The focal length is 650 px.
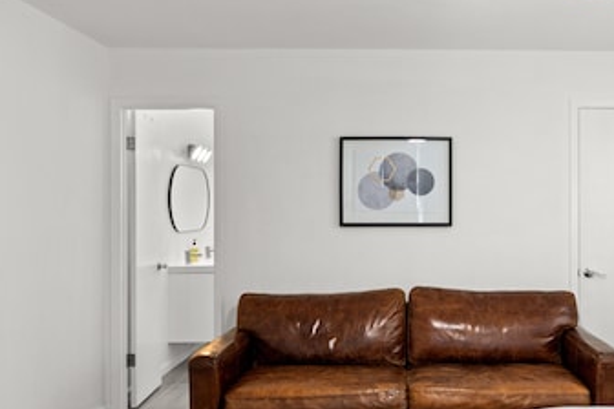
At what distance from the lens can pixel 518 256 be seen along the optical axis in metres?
4.29

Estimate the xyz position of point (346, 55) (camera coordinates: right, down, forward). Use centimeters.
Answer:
(28, -101, 444)

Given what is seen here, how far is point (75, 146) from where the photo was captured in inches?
166

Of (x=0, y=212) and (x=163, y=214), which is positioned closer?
(x=0, y=212)

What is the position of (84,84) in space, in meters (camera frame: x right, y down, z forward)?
(-1.35, -0.75, 4.35)

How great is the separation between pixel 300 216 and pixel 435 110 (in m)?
1.17

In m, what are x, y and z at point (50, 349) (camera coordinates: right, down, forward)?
(-1.39, 0.81, 3.91)

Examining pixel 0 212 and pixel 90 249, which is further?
pixel 90 249

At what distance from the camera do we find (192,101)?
458 cm

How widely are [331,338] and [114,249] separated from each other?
1.62 m

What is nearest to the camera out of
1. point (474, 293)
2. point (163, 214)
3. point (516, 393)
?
point (516, 393)

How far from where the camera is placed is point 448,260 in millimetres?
4353

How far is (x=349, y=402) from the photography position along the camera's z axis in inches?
134

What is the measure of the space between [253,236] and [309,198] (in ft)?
1.50

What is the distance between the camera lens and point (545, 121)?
426 cm

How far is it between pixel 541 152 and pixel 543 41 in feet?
2.47

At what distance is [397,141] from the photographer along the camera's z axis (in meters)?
4.38

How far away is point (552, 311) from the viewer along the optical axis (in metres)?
3.86

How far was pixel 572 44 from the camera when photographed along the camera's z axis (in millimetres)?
4052

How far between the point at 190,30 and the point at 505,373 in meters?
2.74

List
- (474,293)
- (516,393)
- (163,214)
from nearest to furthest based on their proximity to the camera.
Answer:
1. (516,393)
2. (474,293)
3. (163,214)

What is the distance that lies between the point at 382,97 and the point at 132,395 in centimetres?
265
